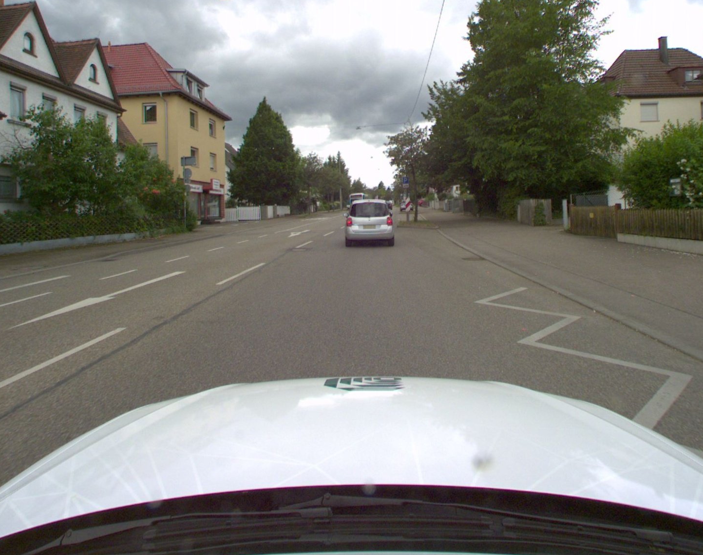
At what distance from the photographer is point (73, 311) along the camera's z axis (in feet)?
24.6

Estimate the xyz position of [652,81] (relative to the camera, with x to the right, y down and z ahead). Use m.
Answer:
(22.11, -14.15, 32.54)

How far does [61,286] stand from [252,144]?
39.1m

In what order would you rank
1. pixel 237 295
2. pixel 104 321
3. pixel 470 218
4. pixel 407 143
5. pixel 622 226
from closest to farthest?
pixel 104 321, pixel 237 295, pixel 622 226, pixel 407 143, pixel 470 218

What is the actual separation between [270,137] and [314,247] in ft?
111

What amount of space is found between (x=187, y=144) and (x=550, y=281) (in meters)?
30.4

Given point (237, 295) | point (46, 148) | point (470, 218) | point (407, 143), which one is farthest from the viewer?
point (470, 218)

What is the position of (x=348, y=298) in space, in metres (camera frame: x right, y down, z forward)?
(-0.05, 0.30, 7.63)

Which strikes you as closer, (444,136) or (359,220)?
(359,220)

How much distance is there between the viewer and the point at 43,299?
895 centimetres

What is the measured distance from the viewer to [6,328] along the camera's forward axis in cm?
664

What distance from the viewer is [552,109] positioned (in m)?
20.6

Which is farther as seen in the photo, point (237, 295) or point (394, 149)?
point (394, 149)

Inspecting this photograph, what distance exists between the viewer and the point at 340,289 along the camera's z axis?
326 inches

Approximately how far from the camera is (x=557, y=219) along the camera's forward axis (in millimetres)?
23153

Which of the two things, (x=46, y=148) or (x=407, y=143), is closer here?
(x=46, y=148)

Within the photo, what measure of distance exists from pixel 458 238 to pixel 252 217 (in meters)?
29.8

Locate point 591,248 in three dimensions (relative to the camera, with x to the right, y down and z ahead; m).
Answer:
(6.50, -0.81, 12.73)

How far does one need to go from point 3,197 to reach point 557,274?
765 inches

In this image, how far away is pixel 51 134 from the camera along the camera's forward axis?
17.3 m

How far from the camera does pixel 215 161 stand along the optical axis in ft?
127

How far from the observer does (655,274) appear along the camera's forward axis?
855 cm

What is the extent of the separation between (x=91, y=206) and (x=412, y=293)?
1748 centimetres
